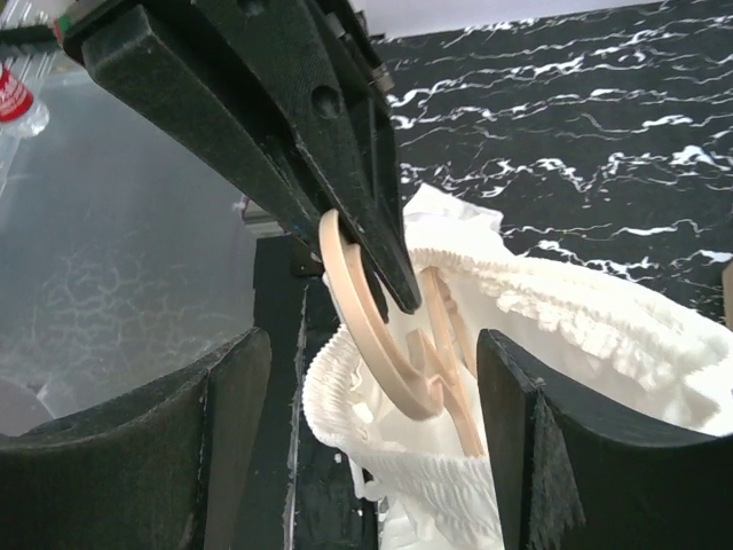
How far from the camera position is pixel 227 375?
11.2cm

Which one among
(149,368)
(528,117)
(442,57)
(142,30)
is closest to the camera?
(142,30)

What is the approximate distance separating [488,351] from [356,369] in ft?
0.495

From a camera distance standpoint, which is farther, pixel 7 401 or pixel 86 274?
pixel 86 274

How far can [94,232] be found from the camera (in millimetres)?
638

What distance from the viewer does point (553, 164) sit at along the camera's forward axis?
54.9cm

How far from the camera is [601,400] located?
0.086m

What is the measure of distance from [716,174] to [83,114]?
831 millimetres

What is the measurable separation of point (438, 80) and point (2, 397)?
0.624 metres

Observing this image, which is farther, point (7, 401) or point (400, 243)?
point (7, 401)

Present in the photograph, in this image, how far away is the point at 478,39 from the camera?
0.660 meters

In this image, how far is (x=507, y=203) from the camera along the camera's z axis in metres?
0.537

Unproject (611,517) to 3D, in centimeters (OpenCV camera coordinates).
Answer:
(3.1, 3.0, 6.0)

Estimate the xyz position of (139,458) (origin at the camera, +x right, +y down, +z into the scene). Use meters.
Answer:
(-0.033, 0.027, 0.074)

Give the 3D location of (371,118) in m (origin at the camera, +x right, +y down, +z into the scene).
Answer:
(0.002, -0.057, 0.180)

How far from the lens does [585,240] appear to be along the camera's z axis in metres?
0.500

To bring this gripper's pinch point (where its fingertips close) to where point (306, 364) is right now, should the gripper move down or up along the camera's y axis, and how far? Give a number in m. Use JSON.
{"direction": "down", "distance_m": 0.070}

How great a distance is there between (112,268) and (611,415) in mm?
629

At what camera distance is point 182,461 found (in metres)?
0.088

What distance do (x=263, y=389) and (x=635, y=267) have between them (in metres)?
0.448

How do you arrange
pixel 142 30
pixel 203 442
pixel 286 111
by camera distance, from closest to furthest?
pixel 203 442 < pixel 142 30 < pixel 286 111

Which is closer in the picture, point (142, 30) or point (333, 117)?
point (142, 30)

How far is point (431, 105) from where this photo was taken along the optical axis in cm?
62.2

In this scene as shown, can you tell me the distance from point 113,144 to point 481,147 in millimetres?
499

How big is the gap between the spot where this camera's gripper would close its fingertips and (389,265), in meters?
0.032

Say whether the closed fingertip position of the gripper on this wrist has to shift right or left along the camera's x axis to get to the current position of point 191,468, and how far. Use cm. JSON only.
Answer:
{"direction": "left", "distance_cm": 3.4}

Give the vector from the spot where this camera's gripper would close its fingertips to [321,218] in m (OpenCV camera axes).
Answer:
(-0.016, -0.037, 0.013)
